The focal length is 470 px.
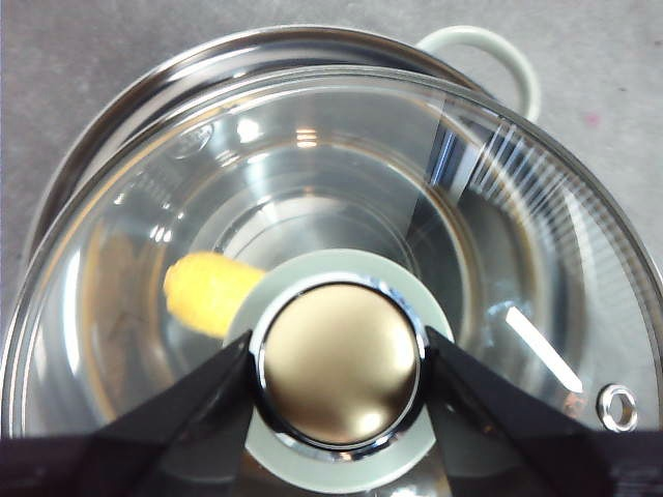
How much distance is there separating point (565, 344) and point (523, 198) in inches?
2.79

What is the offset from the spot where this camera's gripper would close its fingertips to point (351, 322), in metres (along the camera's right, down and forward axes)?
(0.003, -0.010, -0.024)

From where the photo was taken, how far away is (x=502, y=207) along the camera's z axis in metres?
0.20

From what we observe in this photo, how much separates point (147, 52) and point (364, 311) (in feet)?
1.07

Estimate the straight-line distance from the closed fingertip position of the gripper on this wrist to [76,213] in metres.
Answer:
0.10

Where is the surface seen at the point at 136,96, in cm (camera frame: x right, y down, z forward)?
(-8.5, -6.4, 19.8)

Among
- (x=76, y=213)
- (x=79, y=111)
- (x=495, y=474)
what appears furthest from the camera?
(x=79, y=111)

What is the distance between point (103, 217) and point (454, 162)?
142 millimetres

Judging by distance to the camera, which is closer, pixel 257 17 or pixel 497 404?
pixel 497 404

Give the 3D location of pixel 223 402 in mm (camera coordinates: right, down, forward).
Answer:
(-24, 31, 96)

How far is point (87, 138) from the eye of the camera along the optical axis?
0.652 ft

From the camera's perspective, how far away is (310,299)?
4.30 inches

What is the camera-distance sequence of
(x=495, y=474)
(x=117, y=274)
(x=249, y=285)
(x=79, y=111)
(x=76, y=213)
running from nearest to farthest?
(x=495, y=474) < (x=76, y=213) < (x=117, y=274) < (x=249, y=285) < (x=79, y=111)

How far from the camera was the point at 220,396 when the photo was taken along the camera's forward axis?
0.09m

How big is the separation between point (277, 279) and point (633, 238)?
0.453 ft

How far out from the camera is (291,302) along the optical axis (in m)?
0.11

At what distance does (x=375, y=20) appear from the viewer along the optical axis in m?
0.36

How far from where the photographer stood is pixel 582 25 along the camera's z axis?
37.1 cm

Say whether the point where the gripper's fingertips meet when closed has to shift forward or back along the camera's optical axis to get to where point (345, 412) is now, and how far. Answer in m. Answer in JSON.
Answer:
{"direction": "back", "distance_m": 0.028}

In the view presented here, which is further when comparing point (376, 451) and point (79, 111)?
point (79, 111)

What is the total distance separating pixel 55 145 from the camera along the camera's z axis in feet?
1.12

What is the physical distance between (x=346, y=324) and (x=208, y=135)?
11.4cm

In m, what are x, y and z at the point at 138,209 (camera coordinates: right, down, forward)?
(-0.082, -0.016, 0.193)

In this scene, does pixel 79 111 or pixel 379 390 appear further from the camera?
pixel 79 111

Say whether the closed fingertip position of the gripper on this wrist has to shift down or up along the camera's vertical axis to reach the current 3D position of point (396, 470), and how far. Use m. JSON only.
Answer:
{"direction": "down", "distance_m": 0.027}

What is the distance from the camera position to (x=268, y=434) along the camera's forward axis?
11.4 cm

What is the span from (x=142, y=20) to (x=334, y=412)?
35.8 centimetres
